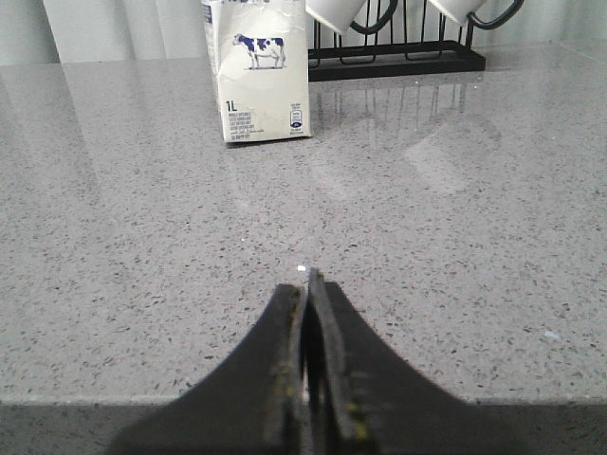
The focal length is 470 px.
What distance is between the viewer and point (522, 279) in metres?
0.225

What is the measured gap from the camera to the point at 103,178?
351mm

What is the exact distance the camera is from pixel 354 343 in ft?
0.269

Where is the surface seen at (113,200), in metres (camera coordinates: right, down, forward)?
(-0.129, -0.005, 0.319)

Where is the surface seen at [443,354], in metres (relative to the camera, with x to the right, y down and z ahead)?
(0.055, 0.058, 0.186)

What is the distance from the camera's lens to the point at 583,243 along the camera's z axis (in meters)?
0.250

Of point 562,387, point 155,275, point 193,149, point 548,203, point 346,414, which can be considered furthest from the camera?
point 193,149

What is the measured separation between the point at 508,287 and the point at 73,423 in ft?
0.633

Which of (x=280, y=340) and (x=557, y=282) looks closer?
(x=280, y=340)

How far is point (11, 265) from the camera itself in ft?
0.841

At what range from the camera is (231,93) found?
36.8 cm

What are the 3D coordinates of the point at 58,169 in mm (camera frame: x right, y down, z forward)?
(-194, -31, 371)

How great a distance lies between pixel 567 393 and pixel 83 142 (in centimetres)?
40.4

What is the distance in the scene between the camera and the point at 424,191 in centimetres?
30.9

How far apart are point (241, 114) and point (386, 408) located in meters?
0.338

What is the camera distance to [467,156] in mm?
354

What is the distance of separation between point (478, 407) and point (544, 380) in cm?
2.8

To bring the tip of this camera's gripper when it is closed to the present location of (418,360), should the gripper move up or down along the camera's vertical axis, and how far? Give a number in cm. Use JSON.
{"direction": "down", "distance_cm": 2.7}

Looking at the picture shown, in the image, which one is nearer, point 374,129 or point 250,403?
point 250,403

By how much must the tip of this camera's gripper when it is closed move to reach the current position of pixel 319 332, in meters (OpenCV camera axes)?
(0.003, -0.008, -0.021)

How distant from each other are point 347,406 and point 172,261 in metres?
0.207

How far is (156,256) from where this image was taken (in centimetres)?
25.7

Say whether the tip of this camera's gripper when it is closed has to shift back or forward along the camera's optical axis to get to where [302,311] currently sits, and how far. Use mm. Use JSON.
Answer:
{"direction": "back", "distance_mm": 19}

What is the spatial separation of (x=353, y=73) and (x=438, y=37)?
0.682 feet

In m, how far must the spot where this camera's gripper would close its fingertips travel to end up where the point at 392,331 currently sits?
0.092

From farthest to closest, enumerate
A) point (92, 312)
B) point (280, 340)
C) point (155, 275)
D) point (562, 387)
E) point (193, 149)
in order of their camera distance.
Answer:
point (193, 149)
point (155, 275)
point (92, 312)
point (562, 387)
point (280, 340)

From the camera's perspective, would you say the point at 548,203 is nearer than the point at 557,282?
No
